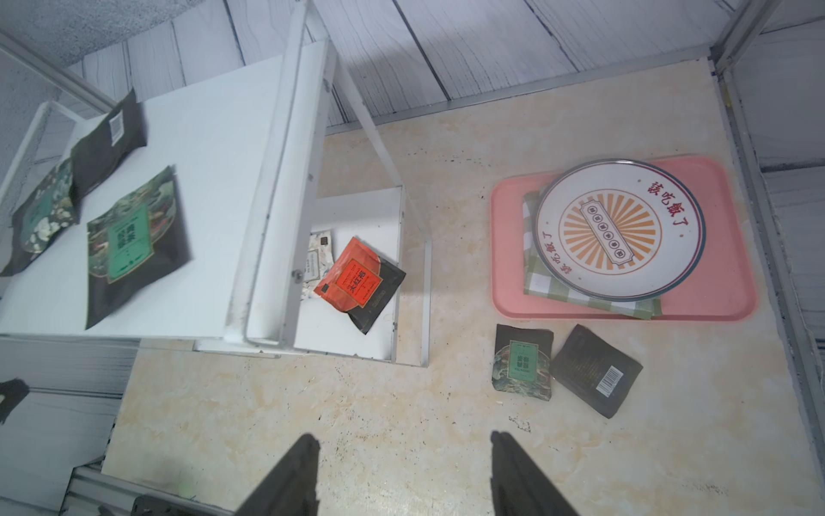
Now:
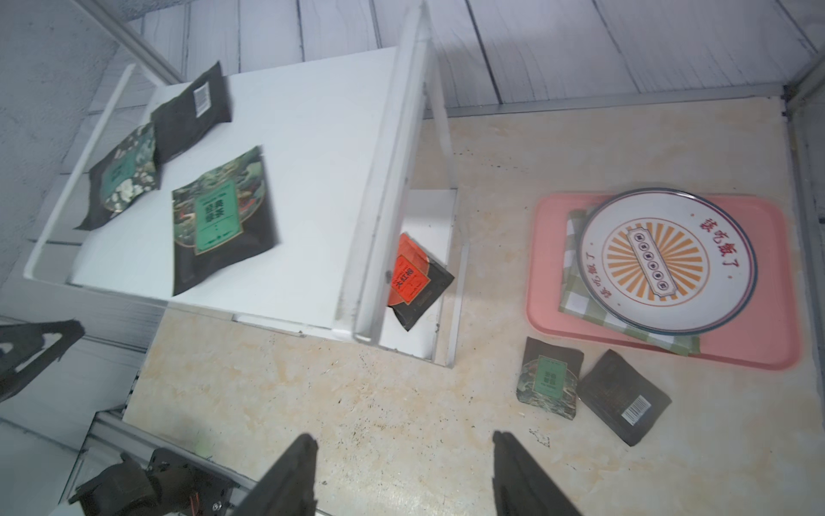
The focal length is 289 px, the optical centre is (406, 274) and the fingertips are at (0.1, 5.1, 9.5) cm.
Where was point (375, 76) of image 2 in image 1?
[271, 81]
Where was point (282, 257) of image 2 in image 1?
[194, 273]
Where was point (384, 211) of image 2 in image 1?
[274, 208]
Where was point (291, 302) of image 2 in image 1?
[203, 317]
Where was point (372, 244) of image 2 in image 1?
[262, 243]
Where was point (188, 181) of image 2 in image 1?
[103, 211]
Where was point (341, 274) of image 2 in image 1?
[233, 279]
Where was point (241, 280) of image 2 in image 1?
[156, 303]
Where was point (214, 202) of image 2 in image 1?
[126, 227]
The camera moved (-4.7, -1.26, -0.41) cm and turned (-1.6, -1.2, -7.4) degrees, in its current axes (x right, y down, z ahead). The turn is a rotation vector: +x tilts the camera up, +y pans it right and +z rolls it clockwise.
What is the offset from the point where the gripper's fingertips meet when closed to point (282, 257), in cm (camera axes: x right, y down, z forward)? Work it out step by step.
In image 1: (194, 273)
Lens distortion: small
Without the rotation = (194, 273) rotated by (1.6, 1.2, 7.4) degrees = (205, 238)
Shift in x = 205 - 282 = -77 px
Pixels from centre = 205 - 406 = -201 px
Depth = (focal length * move right - pixels from centre * move ahead) / shift = (289 * (-4.7) - (-201) * (-0.41)) / (-77) = (-1358.3 - 82.41) / (-77) = -1440.71 / (-77) = 18.7 cm
Right of the camera = (x - centre x) * depth / focal length = (282 - 406) * 18.7 / 289 = -8.0 cm
Down from the camera = (y - centre y) * depth / focal length = (257 - 274) * 18.7 / 289 = -1.1 cm
Offset = (right, down, depth) - fingertips = (-8.0, -1.1, 18.7) - (0.1, 5.1, 9.5) = (-8.1, -6.2, 9.2) cm
Between the fingers? no
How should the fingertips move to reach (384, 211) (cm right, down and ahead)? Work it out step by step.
In image 1: (274, 208)
Lens distortion: small
Without the rotation = (274, 208) rotated by (1.6, 1.2, 7.4) degrees = (290, 184)
Shift in x = 290 - 384 = -94 px
Pixels from centre = 290 - 406 = -116 px
Depth = (focal length * move right - pixels from centre * move ahead) / shift = (289 * (-4.7) - (-116) * (-0.41)) / (-94) = (-1358.3 - 47.56) / (-94) = -1405.86 / (-94) = 15.0 cm
Right of the camera ≈ -1.2 cm
Down from the camera ≈ -3.1 cm
Offset = (right, down, depth) - fingertips = (-1.2, -3.1, 15.0) - (0.1, 5.1, 9.5) = (-1.3, -8.2, 5.5) cm
Between the fingers? no
